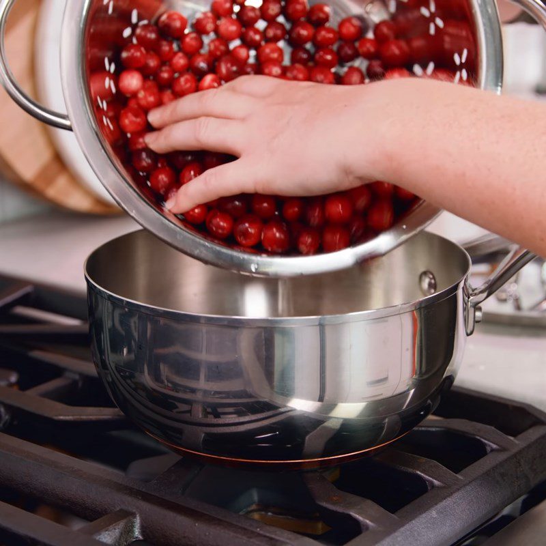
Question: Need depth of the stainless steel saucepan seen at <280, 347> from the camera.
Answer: About 0.608 meters.

